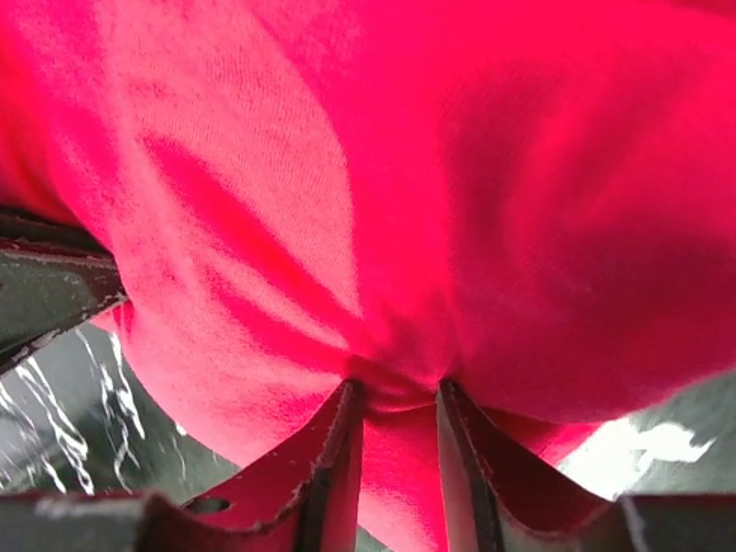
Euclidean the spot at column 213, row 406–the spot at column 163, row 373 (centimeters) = 2
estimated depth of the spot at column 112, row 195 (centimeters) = 15
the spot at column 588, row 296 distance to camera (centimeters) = 11
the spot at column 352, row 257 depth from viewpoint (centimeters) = 13
